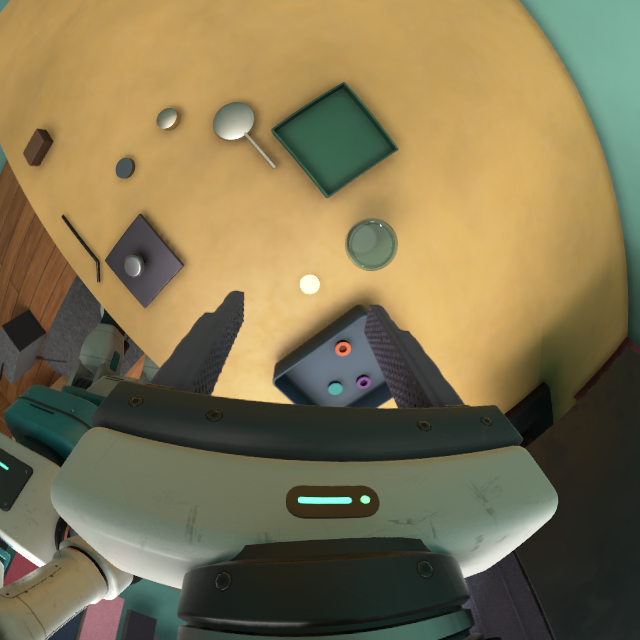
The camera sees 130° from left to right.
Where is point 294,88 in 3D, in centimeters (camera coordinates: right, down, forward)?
(-3.2, -29.0, 27.0)

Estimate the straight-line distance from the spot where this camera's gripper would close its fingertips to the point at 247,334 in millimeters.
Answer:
213

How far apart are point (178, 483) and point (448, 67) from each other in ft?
1.615

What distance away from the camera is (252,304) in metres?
0.380

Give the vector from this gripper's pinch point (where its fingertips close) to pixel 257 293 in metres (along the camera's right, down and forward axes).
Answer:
(-0.074, -0.030, 0.167)

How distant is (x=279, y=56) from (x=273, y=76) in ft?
0.110

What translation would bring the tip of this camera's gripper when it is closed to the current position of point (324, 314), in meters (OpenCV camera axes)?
(0.017, -0.002, 0.185)

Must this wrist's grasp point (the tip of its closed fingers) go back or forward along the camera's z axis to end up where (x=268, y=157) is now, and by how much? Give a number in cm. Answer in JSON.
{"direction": "forward", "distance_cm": 8.9}

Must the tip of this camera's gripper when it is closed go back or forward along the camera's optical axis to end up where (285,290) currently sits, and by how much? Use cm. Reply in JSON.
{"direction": "forward", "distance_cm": 16.8}

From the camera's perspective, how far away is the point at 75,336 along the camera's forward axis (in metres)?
1.261

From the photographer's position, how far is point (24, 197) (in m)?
0.904

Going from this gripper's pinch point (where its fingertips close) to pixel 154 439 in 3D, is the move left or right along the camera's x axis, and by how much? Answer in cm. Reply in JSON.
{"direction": "left", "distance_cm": 3.1}

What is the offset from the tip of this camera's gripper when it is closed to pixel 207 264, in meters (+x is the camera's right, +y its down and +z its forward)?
(-0.140, -0.069, 0.146)

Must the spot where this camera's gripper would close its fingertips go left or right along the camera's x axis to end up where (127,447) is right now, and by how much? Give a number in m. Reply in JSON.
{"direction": "left", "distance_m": 0.034}

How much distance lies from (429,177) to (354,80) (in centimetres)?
16.5

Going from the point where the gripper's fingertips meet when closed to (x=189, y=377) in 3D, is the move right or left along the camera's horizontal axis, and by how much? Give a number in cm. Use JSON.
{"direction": "left", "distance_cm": 3.9}

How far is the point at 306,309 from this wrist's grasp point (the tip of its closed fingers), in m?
0.181

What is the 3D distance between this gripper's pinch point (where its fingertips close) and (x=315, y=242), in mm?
173

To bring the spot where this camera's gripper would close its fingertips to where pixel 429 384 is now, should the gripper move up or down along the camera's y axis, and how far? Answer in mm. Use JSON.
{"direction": "down", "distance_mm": 33}

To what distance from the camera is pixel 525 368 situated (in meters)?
0.468
